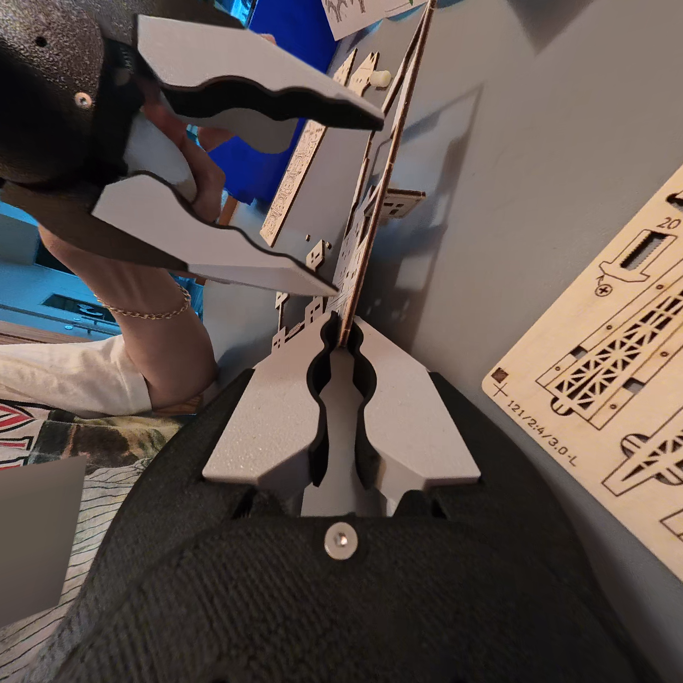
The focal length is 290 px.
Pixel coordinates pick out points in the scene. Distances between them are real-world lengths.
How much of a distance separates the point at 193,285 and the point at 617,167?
14.177ft

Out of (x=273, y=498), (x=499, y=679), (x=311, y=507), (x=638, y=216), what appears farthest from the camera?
(x=311, y=507)

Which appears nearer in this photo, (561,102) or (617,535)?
(617,535)

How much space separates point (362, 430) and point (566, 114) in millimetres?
140

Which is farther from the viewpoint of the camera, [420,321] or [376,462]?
[420,321]

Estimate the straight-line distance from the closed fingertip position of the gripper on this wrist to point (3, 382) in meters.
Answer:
0.366

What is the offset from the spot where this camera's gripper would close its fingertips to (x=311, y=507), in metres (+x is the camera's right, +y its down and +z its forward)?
(-0.017, 0.110, 0.012)

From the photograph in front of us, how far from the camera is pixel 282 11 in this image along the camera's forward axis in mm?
350

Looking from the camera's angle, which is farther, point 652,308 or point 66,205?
point 66,205

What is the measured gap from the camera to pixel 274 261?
0.123 metres

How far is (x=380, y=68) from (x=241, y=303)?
0.314 m

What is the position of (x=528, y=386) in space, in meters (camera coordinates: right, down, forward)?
(0.060, 0.014, 0.092)

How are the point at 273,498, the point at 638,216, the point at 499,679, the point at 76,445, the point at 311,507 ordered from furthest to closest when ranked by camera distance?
the point at 76,445
the point at 311,507
the point at 638,216
the point at 273,498
the point at 499,679

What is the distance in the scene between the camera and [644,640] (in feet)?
0.204

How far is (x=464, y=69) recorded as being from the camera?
165 mm

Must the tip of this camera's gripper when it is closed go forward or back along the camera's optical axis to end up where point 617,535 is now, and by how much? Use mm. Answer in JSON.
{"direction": "back", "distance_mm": 83}

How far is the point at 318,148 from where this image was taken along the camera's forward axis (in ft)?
1.101

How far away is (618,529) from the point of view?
70 mm

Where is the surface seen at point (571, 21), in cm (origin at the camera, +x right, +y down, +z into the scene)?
(9.5, -13.2, 11.8)

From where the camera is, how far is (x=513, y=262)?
0.109 m

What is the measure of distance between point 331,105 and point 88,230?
11.3 cm

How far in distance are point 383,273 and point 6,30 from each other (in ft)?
0.573

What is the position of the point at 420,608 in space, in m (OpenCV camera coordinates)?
(0.012, 0.039, 0.042)

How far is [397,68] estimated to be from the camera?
23.3 centimetres

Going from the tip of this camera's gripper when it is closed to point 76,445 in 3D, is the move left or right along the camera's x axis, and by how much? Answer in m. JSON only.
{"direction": "left", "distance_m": 0.257}

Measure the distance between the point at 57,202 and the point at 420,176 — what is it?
0.174 meters

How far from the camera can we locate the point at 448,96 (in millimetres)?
170
